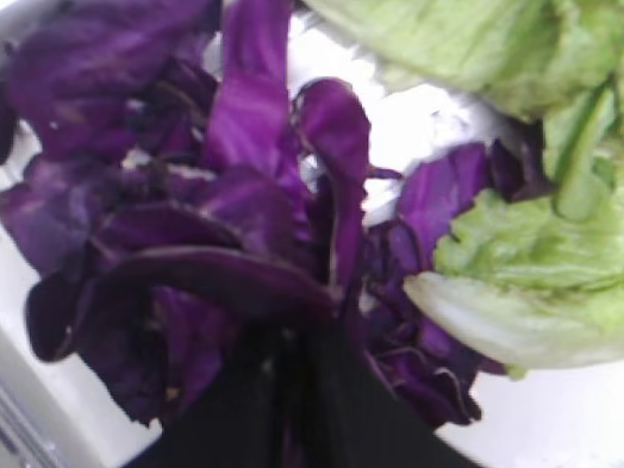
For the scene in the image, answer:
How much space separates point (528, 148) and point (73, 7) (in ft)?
0.305

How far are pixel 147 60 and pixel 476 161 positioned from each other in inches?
3.09

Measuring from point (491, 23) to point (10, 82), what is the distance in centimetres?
9.3

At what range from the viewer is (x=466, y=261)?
0.460ft

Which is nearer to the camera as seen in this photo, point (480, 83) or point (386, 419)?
point (386, 419)

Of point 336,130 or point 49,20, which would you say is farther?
point 336,130

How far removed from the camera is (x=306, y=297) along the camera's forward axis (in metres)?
0.104

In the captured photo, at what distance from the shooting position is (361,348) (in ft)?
0.416

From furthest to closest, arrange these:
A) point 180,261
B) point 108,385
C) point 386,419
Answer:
point 108,385 > point 180,261 > point 386,419

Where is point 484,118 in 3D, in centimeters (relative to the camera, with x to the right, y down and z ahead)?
(4.1, -2.7, 14.0)

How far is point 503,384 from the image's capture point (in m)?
0.164

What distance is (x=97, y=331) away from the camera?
11.4 cm

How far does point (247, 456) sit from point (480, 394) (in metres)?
0.111

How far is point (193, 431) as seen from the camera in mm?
75

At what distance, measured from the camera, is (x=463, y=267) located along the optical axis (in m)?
0.140

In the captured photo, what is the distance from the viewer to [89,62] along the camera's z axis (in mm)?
101

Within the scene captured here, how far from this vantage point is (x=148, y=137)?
0.366 feet

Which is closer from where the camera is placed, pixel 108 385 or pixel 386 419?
pixel 386 419

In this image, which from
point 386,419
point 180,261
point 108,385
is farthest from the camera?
point 108,385

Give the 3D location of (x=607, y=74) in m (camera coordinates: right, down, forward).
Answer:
(0.056, -0.030, 0.113)

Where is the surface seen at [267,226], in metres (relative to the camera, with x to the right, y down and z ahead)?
(-0.008, -0.001, 0.107)

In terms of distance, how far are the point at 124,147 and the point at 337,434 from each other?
0.070 meters

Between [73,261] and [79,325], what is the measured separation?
0.013m
